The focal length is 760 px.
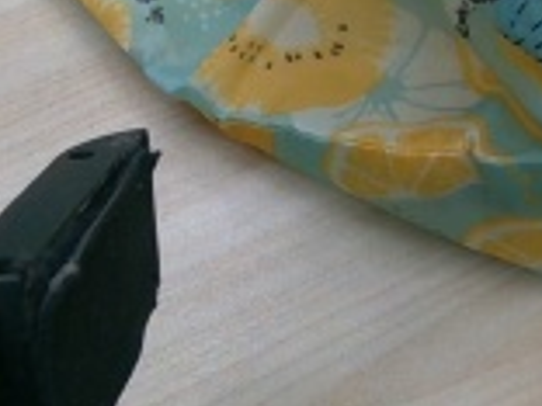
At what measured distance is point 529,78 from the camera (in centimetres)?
15.8

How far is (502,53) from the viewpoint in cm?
15.9

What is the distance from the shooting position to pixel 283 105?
18.1 centimetres

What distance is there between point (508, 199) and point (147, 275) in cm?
9.8

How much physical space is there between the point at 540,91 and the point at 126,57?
104 millimetres

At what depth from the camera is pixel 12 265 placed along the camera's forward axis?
70 mm

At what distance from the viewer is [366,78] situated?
0.584ft

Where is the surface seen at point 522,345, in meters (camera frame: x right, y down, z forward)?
(0.056, 0.031, 0.165)

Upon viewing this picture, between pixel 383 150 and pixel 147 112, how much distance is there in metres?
0.062

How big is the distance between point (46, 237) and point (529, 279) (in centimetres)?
12.6

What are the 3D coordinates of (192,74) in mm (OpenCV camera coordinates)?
(-19, -32, 188)

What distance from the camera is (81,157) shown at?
91 millimetres

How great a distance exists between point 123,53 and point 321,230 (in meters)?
0.070

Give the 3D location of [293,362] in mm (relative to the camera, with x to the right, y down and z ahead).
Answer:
(5, 34, 168)

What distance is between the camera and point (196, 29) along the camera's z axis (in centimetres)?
19.2

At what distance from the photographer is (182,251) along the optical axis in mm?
178

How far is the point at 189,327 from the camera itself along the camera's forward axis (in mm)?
172
